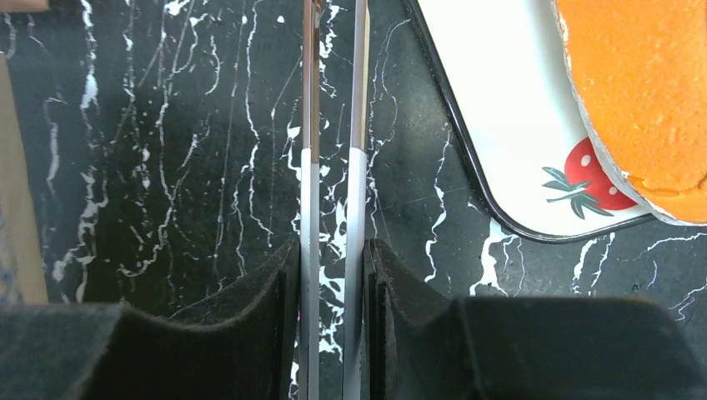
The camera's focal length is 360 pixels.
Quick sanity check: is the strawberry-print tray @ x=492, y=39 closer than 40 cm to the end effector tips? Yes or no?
yes
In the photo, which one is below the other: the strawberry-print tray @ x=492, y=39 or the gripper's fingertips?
the gripper's fingertips
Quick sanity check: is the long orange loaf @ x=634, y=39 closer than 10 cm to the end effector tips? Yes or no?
no
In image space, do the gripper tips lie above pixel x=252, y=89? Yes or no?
no
